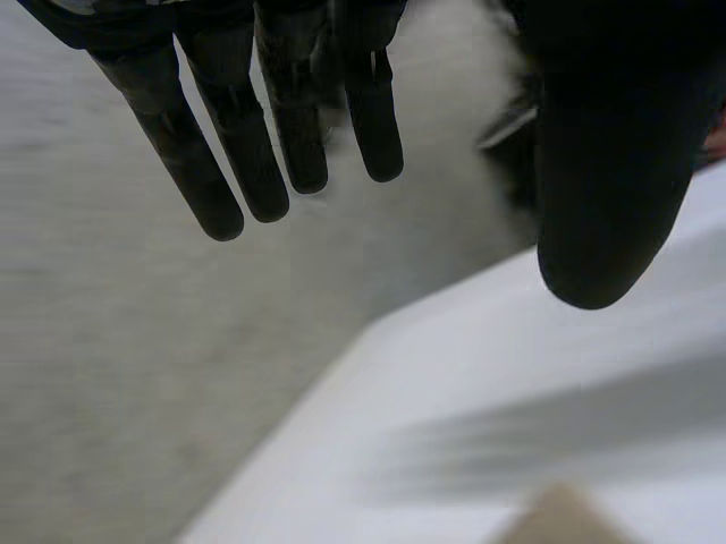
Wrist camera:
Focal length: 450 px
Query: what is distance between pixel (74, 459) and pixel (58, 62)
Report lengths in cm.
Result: Around 61.8 centimetres.
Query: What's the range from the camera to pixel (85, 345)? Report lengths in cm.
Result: I'd estimate 59.5 centimetres.
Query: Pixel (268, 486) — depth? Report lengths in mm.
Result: The camera is 558 millimetres from pixel (268, 486).
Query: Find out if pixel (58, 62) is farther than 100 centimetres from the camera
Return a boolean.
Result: False
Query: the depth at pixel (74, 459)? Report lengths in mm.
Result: That's 542 millimetres.
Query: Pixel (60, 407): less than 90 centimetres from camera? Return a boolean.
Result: True
